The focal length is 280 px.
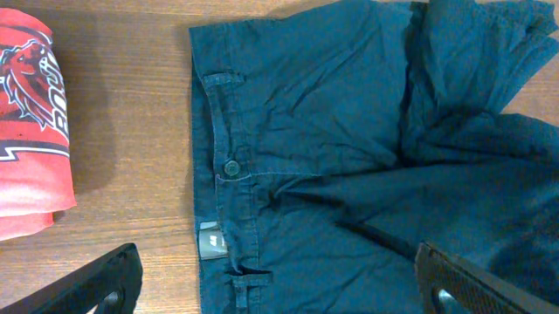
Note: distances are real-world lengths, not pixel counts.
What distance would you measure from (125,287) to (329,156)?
0.857 feet

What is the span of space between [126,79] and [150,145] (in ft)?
0.274

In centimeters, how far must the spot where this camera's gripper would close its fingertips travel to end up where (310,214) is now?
21.6

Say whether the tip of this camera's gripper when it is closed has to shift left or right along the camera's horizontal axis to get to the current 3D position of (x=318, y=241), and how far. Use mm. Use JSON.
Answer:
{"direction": "right", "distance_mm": 41}

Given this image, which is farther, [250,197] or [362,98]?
[362,98]

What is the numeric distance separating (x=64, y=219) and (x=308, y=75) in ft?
0.998

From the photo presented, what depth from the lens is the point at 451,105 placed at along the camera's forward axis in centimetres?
33.4

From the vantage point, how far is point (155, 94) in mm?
324

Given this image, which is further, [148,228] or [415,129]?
[415,129]

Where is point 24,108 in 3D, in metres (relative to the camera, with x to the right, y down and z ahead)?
(-0.229, -0.044, 0.251)

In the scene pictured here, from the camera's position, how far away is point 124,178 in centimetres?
30.3

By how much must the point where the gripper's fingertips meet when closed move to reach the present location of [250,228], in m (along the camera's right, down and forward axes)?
(-0.031, 0.040, 0.202)

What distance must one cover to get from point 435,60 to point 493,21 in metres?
0.094

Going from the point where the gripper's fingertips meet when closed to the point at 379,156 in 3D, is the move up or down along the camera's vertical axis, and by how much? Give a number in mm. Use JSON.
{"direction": "up", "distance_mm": 35}

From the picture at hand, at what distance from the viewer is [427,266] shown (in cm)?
8.8

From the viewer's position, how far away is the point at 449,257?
3.08 inches

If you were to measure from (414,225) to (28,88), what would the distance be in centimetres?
41.0

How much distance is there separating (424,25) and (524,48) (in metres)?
0.119

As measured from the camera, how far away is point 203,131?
0.318m

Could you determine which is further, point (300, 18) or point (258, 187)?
point (300, 18)

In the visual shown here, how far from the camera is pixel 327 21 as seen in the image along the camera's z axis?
33.6 cm

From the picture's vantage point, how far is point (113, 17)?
33.5cm

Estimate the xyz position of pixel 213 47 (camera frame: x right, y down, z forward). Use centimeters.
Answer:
(-7.6, -12.5, 32.1)

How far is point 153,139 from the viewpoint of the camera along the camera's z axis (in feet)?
1.031

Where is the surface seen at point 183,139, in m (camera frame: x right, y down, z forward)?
(-0.109, -0.021, 0.318)
